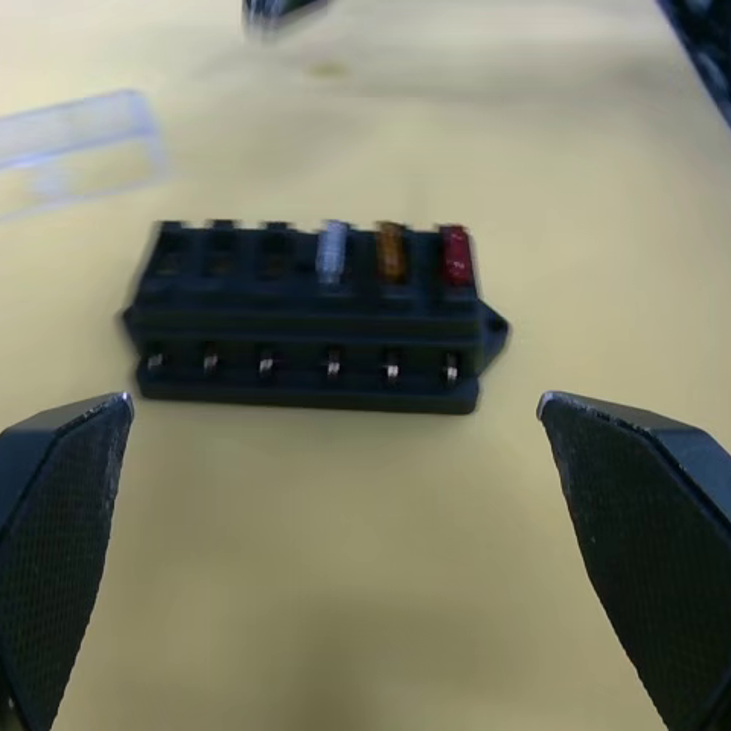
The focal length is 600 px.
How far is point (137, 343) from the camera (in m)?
0.166
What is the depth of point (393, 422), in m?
0.164
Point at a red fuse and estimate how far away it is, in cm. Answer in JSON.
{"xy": [456, 259], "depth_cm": 15.5}
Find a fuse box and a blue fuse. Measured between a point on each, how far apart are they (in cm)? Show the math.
Fuse box: at (341, 316), depth ≈ 15.2 cm
Blue fuse: at (331, 252), depth ≈ 16.0 cm
Gap across the image ≈ 1.8 cm
Depth gap = 16.0 - 15.2 = 0.8 cm
Distance = sqrt(gap across the image^2 + depth gap^2) = sqrt(1.8^2 + 0.8^2) = 2.0 cm
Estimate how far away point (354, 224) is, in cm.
21.5
